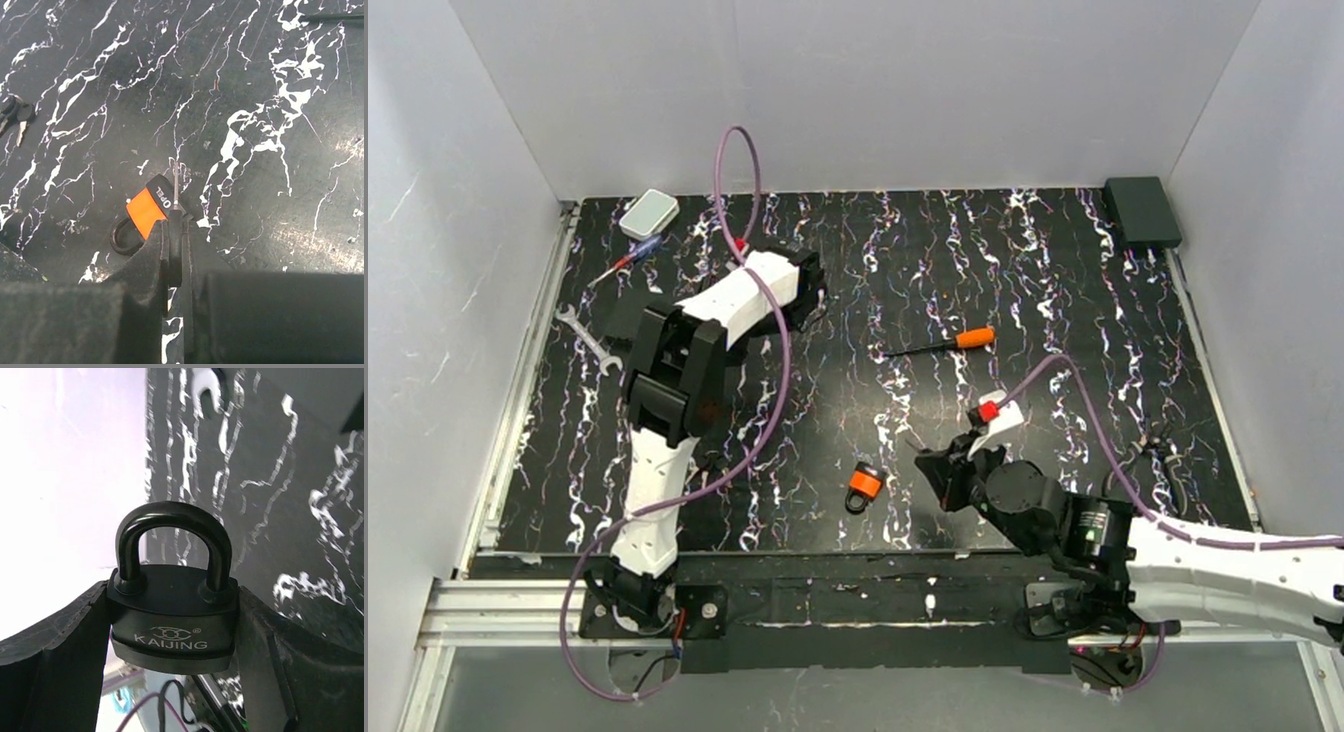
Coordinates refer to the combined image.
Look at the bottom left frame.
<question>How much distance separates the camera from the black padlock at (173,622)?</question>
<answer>about 12.6 cm</answer>
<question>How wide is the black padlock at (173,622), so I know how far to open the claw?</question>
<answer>about 5.3 cm</answer>
